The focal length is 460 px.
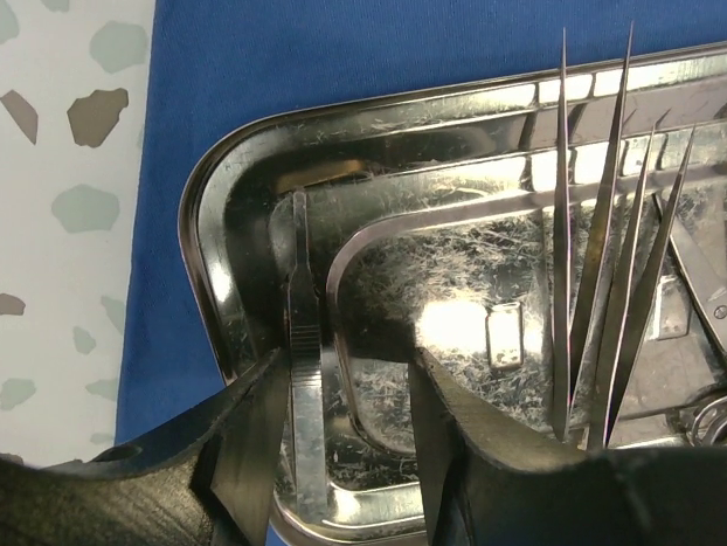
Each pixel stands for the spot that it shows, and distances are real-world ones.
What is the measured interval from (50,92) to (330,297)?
0.097m

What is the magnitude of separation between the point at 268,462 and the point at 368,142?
8.9 centimetres

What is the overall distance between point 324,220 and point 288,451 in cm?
8.3

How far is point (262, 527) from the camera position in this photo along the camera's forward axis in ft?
0.339

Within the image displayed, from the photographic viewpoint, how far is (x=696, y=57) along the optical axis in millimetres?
127

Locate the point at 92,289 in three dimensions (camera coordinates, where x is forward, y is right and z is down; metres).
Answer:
(0.146, -0.086, 0.005)

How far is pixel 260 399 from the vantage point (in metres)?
0.103

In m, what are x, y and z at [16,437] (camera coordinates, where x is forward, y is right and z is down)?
(0.163, -0.124, 0.059)

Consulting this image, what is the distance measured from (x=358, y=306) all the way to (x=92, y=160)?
0.294 feet

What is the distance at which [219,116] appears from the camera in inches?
4.99

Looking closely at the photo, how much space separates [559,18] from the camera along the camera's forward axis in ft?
0.408

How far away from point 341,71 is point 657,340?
14.0 cm

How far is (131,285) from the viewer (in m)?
0.140

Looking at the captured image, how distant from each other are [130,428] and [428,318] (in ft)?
0.359

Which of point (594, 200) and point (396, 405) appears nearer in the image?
point (594, 200)

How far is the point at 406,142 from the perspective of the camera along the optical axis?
131 millimetres

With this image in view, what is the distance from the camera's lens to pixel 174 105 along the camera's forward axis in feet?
0.404

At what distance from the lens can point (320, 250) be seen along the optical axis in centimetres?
13.9

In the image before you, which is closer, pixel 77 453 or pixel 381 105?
pixel 381 105

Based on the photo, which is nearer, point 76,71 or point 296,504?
point 76,71

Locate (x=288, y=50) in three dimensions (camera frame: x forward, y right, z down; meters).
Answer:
(0.124, -0.020, -0.060)
